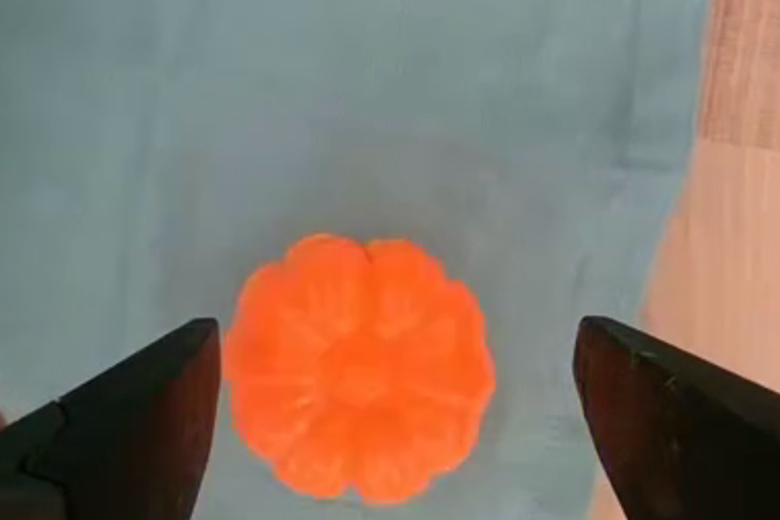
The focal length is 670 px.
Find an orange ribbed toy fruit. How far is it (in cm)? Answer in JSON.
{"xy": [360, 370], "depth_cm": 11.7}
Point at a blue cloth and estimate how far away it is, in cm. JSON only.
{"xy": [335, 58], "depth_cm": 14.6}
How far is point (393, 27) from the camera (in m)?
0.145
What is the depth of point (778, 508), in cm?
6.4
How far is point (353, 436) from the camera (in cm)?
11.7
